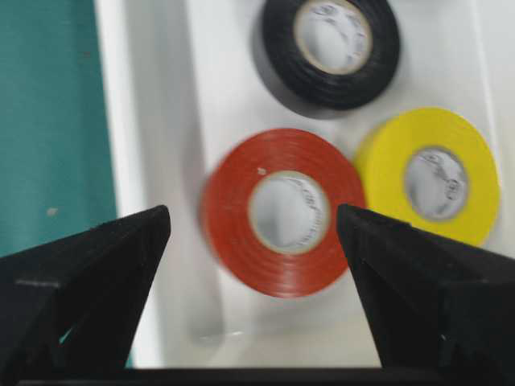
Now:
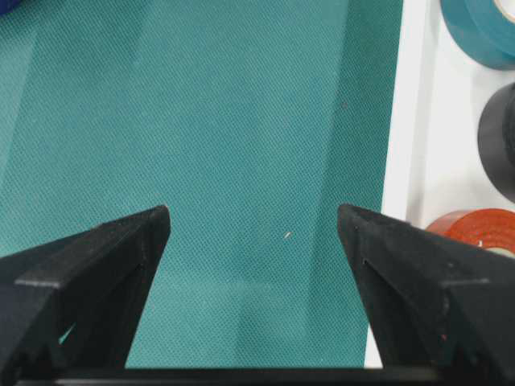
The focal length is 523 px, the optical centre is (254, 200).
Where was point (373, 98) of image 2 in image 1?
hidden
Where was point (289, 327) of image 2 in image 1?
hidden
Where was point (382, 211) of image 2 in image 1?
[114, 163]
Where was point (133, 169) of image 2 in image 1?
out of view
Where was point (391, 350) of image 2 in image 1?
on the gripper
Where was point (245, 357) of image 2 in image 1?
hidden
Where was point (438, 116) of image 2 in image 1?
[201, 40]
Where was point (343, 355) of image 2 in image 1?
hidden
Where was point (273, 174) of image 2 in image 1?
[19, 148]
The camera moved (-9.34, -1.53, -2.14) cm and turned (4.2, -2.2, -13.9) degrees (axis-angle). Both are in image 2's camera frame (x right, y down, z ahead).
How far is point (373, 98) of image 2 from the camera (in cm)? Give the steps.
In image 1: hidden, so can't triangulate
Depth by eye: about 26.3 cm
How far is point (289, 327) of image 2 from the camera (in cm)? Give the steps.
In image 1: hidden, so can't triangulate
Depth by eye: about 24.1 cm
